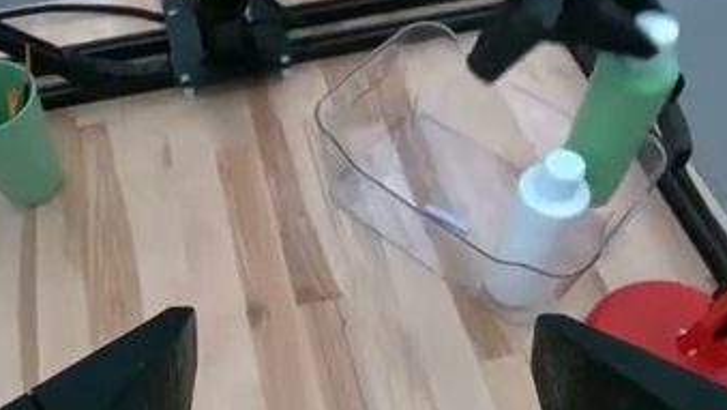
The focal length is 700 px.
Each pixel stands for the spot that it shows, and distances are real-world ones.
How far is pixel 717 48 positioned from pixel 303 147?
181.2cm

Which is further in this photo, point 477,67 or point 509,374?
point 509,374

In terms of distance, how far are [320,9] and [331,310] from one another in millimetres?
371

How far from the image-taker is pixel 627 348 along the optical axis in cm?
9.4

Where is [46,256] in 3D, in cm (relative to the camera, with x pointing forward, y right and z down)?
(61.2, -29.1, 4.7)

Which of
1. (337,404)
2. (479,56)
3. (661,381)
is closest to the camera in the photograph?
(661,381)

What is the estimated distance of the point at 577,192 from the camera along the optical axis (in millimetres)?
491

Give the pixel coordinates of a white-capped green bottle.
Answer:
(620,101)

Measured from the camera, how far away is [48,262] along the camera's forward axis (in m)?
0.607

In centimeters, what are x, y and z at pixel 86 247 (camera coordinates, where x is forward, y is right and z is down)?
(61.8, -25.5, 3.9)

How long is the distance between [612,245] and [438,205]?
0.519 feet

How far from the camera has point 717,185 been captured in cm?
179.8

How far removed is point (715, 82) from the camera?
201.9 centimetres

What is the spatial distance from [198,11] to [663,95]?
0.438m

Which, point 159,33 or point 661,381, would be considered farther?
point 159,33

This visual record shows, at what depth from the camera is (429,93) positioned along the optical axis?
748 mm

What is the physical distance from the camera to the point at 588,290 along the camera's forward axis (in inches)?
24.29

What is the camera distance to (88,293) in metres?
0.592
